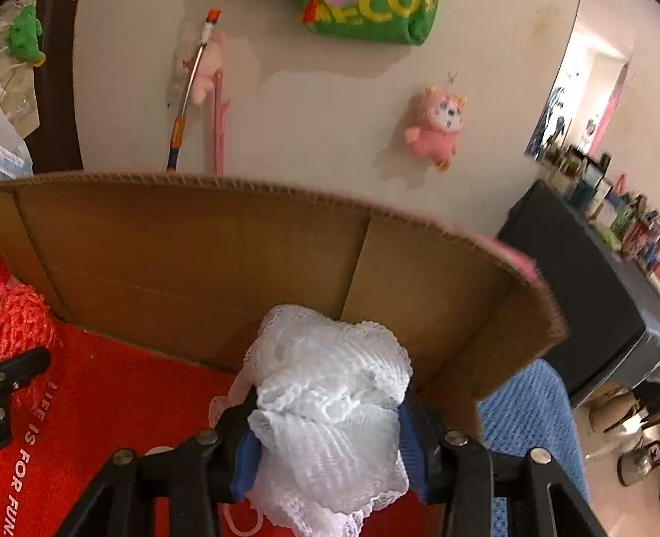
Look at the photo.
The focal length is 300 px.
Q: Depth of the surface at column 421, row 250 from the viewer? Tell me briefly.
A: Around 104mm.
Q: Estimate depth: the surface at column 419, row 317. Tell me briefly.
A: About 126mm from the camera.
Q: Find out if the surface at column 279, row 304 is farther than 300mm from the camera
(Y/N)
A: N.
